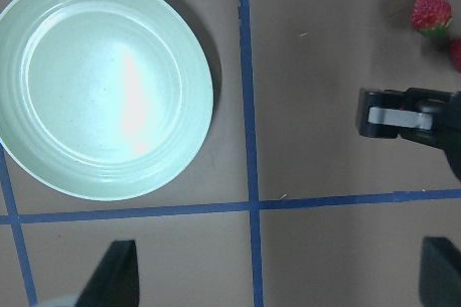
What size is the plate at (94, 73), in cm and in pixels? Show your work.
Actual span ≈ 19.8 cm
Edges: (11, 2), (181, 171)
Span in the image = sqrt((181 - 11)^2 + (171 - 2)^2) = 240 px
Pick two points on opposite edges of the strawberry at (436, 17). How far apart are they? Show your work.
Actual span ≈ 3.3 cm
Edges: (413, 6), (450, 24)
Span in the image = sqrt((450 - 413)^2 + (24 - 6)^2) = 41 px
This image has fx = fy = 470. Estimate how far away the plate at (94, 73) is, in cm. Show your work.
Distance = focal length * actual span / span in the image = 470 * 19.8 / 240 = 38.8 cm
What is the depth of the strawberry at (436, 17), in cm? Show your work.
Distance = focal length * actual span / span in the image = 470 * 3.3 / 41 = 37.8 cm
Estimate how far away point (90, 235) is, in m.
0.48
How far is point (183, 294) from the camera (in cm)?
49.9
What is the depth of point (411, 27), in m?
0.41
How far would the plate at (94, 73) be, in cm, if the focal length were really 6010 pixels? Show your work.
Distance = focal length * actual span / span in the image = 6010 * 19.8 / 240 = 495.8 cm
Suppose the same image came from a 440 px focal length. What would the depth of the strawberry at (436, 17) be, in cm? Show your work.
Distance = focal length * actual span / span in the image = 440 * 3.3 / 41 = 35.4 cm
